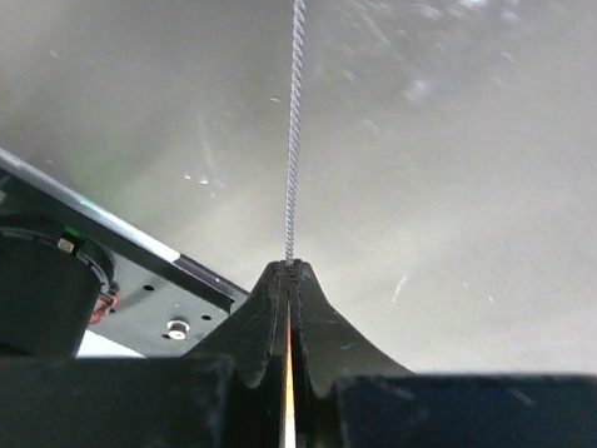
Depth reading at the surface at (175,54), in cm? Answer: Around 16 cm.
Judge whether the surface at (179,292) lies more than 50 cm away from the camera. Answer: No.
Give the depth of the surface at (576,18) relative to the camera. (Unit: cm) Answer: Around 15 cm.
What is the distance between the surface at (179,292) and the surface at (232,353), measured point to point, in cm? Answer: Around 20 cm.
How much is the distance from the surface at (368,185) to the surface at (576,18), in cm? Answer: Around 9 cm.
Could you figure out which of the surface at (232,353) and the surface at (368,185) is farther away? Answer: The surface at (368,185).
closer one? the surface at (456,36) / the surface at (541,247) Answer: The surface at (456,36).
